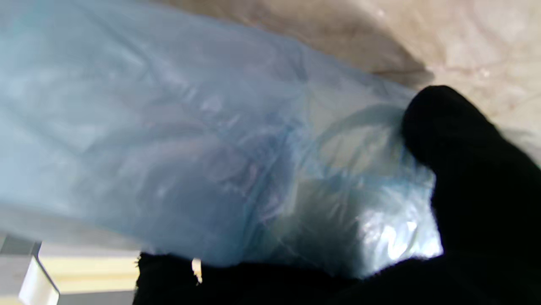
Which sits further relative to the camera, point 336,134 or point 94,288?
point 94,288

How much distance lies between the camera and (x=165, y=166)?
0.087 meters

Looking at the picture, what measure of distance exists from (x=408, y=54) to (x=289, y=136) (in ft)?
0.171

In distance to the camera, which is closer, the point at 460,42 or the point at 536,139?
the point at 460,42

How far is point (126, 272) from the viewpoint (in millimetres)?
296

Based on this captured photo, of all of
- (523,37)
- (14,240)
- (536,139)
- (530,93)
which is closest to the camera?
(523,37)

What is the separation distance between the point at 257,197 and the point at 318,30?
0.207 feet

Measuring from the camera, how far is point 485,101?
10.6 cm

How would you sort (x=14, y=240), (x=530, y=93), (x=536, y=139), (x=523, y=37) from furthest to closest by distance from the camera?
1. (x=14, y=240)
2. (x=536, y=139)
3. (x=530, y=93)
4. (x=523, y=37)

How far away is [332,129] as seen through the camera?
0.091 meters

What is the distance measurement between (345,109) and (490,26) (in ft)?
0.160

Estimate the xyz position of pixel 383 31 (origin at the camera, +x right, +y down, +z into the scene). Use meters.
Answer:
(0.037, -0.039, 0.075)

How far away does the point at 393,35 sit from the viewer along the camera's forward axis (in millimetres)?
76

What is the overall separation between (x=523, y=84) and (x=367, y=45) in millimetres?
72

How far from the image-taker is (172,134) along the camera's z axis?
0.281 feet

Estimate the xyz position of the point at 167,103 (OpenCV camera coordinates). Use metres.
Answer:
(-0.037, -0.017, 0.083)

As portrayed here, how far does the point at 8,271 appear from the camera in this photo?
0.236 metres

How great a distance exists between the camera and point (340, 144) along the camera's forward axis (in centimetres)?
9.2

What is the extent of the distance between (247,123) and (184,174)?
3.1 centimetres

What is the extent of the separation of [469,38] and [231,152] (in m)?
0.089

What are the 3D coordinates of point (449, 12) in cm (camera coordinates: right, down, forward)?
(5.3, -4.1, 6.7)

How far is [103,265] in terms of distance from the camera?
284 millimetres

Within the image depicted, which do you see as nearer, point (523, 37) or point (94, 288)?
point (523, 37)
